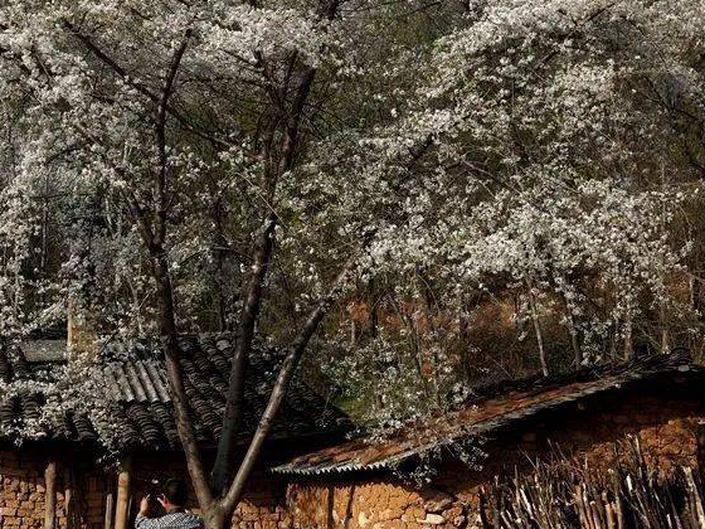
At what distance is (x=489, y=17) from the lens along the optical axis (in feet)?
36.5

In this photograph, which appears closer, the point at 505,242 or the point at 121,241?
the point at 505,242

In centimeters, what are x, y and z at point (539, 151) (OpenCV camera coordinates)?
(198, -119, 1218)

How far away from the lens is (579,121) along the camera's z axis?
11.5 metres

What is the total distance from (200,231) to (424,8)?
3499 mm

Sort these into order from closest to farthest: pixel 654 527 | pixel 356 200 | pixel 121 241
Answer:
1. pixel 654 527
2. pixel 356 200
3. pixel 121 241

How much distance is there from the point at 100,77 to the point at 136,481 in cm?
450

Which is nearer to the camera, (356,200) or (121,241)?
(356,200)

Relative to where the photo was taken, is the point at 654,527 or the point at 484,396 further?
the point at 484,396

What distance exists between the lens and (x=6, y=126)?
1204 cm

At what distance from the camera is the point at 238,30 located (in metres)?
10.7

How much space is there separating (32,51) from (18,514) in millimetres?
5100

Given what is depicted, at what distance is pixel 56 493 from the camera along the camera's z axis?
12.4m

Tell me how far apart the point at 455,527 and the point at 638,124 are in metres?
5.05

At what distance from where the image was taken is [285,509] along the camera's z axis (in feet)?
44.0

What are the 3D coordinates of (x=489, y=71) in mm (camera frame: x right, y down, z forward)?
(1364, -1929, 11527)

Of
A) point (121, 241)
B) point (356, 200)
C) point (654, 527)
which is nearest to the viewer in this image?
point (654, 527)

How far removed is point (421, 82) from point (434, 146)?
80 cm

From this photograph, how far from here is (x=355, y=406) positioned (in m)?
21.6

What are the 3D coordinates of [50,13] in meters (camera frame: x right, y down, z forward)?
(-2.77, -2.30, 10.47)

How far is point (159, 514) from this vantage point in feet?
32.9

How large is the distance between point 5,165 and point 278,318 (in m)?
6.31

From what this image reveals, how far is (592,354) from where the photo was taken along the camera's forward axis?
60.0 feet
